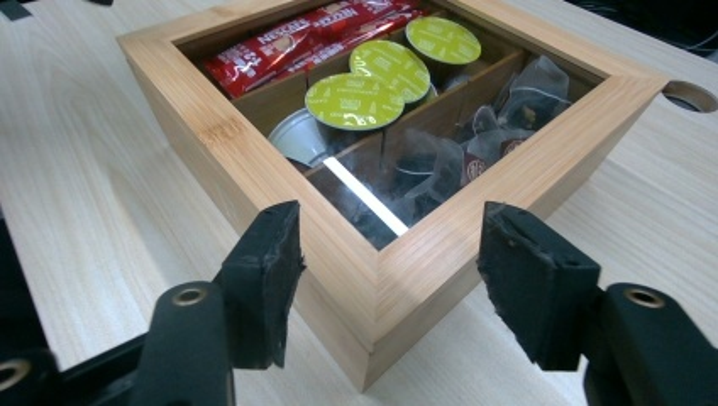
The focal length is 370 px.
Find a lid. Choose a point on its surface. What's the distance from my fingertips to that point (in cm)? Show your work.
Where the fingertips would meet: at (387, 224), depth ≈ 11.2 cm
Lid: at (439, 38), depth ≈ 24.9 cm
Ahead = object depth - fingertip depth = 24.9 - 11.2 = 13.7 cm
Right of the fingertips ≈ 4.6 cm
Down from the fingertips ≈ -11.8 cm
Total distance = √(ahead² + right² + down²) = √(13.7² + 4.6² + (-11.8)²) = 18.7 cm
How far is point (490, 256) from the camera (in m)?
0.089
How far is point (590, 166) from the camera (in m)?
0.229
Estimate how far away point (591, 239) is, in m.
0.246
